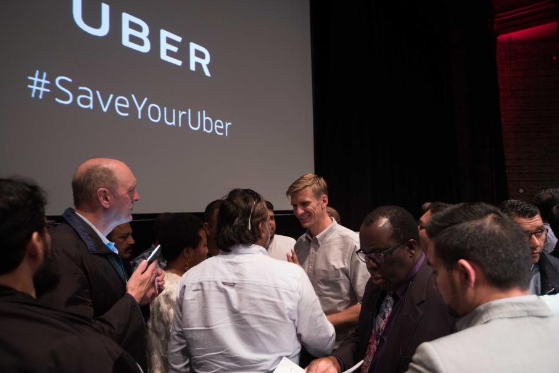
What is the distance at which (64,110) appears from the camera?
2682mm

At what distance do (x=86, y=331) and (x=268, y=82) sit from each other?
3971 millimetres

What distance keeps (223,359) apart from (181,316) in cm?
26

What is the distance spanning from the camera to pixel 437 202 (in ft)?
9.10

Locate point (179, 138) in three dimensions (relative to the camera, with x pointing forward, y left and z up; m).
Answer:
(3.49, 0.88, 0.42)

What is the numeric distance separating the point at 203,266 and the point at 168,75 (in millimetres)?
2263

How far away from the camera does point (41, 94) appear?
2555mm

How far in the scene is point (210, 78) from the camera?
383 cm

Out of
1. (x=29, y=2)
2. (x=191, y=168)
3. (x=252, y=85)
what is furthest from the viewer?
(x=252, y=85)

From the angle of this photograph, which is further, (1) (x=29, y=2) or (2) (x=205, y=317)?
(1) (x=29, y=2)

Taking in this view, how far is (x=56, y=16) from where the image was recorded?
2.62 metres

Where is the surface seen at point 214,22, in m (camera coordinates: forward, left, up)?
(3.90, 0.64, 1.60)

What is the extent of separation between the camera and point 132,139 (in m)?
3.13

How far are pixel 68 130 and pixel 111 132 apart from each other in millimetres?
325

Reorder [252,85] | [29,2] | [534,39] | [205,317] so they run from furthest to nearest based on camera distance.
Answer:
[534,39] → [252,85] → [29,2] → [205,317]

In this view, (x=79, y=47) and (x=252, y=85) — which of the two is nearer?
(x=79, y=47)

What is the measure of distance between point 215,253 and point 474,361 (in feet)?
7.86

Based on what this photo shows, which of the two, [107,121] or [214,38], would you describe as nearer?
[107,121]

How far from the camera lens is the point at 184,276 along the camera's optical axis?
1720mm

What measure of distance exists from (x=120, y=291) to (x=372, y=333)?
110cm

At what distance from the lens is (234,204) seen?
1.73 meters

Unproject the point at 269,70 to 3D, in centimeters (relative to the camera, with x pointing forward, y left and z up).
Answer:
(463, 12, 134)

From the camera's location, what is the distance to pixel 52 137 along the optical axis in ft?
8.55
